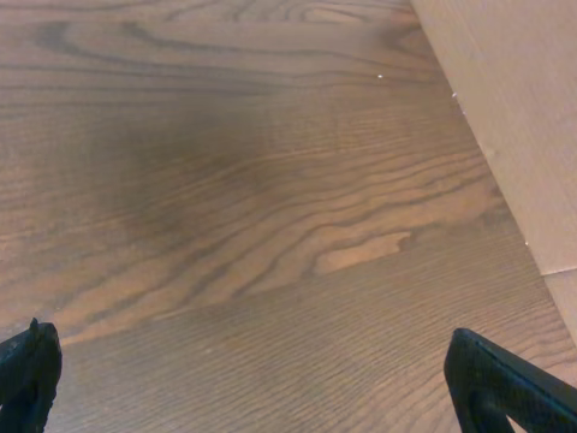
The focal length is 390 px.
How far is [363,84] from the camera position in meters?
0.471

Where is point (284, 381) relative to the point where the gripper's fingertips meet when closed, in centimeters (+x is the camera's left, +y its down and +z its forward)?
(-0.5, 10.0, 22.3)

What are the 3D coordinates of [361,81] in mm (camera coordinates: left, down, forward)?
(-85, -161, 473)

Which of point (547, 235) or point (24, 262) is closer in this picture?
point (24, 262)

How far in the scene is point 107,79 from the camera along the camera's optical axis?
1.131 feet

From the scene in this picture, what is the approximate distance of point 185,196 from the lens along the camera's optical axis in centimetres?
33.7

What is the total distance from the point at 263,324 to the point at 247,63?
271mm

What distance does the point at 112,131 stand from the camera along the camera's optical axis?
0.330 meters

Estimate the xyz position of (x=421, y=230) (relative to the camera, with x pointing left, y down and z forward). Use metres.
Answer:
(-0.140, 0.015, 0.428)

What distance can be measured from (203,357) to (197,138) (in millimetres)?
194

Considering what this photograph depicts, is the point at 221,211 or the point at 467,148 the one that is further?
the point at 467,148

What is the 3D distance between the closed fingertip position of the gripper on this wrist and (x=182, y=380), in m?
0.224

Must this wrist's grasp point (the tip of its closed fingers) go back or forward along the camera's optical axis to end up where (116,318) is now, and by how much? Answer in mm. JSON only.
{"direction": "forward", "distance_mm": 188}

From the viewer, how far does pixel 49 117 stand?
0.312 m

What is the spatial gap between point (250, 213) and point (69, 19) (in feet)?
0.827

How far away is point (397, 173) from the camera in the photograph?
0.443 metres

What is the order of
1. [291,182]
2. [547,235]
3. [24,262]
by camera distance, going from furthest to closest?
[547,235], [291,182], [24,262]

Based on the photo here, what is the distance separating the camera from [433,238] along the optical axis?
1.414 feet

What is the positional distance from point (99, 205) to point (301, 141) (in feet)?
0.679

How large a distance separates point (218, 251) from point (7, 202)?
0.168m

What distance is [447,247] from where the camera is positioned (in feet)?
1.427

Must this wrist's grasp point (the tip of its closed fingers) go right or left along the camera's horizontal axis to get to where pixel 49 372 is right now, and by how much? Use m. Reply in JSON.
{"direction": "left", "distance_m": 0.047}

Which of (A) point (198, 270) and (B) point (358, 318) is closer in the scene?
(A) point (198, 270)

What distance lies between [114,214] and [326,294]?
197 millimetres

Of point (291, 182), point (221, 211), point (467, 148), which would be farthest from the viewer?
point (467, 148)

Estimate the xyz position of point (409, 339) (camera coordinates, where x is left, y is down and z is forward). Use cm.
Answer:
(-11.2, 11.6, 37.7)

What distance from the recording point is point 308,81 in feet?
1.443
